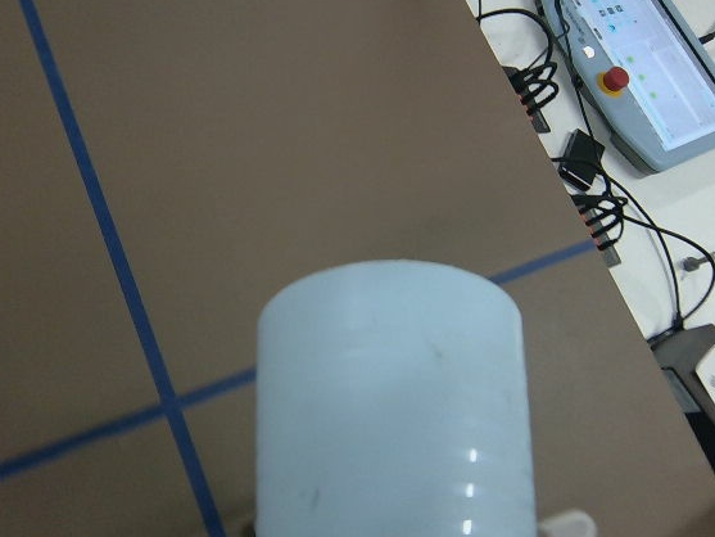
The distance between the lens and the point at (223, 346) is 16.4 in.
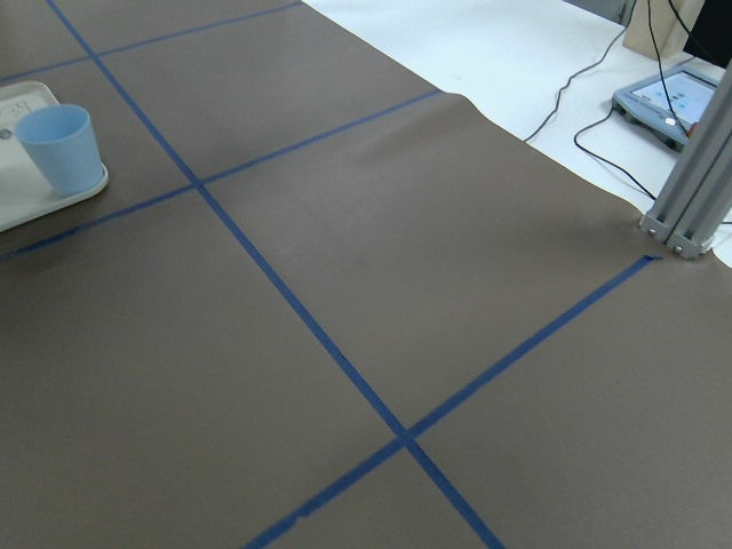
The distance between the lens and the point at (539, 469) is 16.4 in.
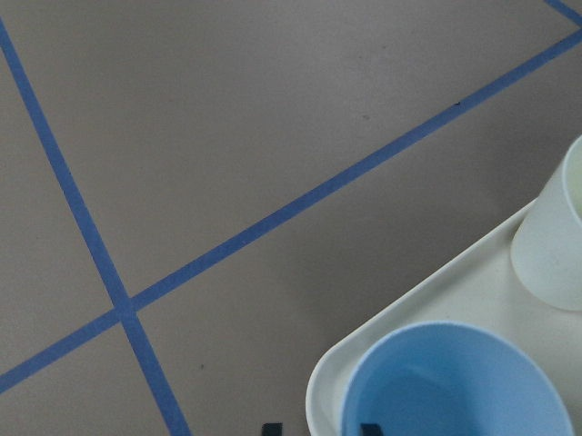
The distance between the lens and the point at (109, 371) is 9.5 in.
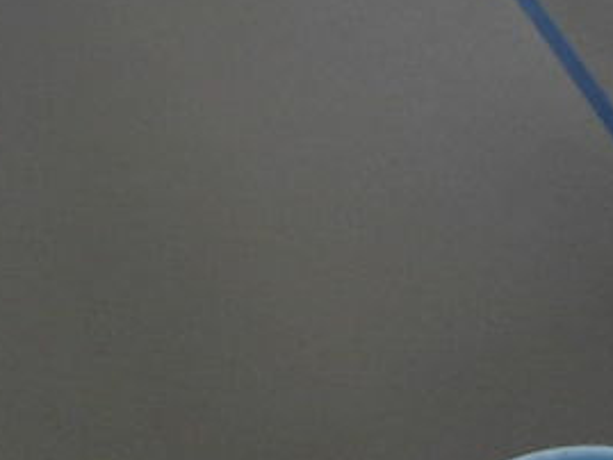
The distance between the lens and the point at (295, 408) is 19.0 in.
